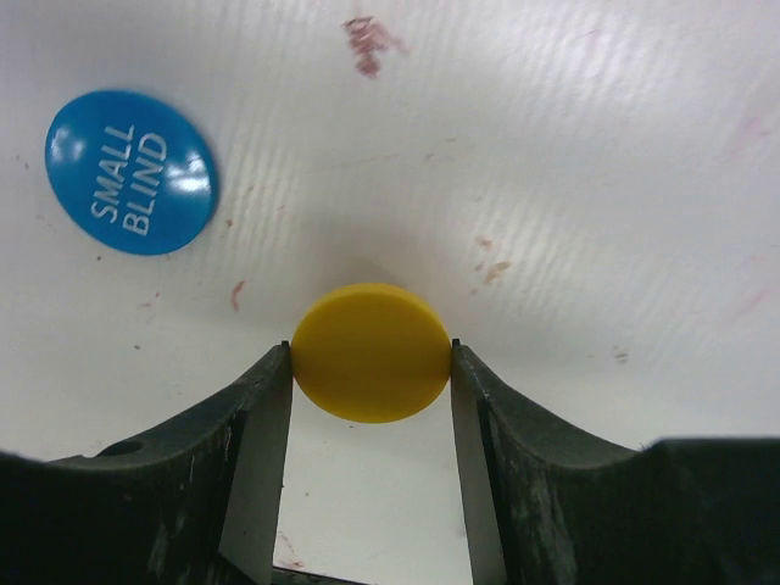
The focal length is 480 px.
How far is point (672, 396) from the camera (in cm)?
18.7
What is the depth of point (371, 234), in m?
0.157
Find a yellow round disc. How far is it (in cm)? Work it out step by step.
Pixel: (372, 351)
Opposite edges: (371, 283), (371, 423)
Span in the image = 423 − 283 = 140 px
Actual span ≈ 4.6 cm
Distance = focal length × actual span ÷ span in the image = 480 × 4.6 ÷ 140 = 15.8 cm
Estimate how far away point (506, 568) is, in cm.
7.7
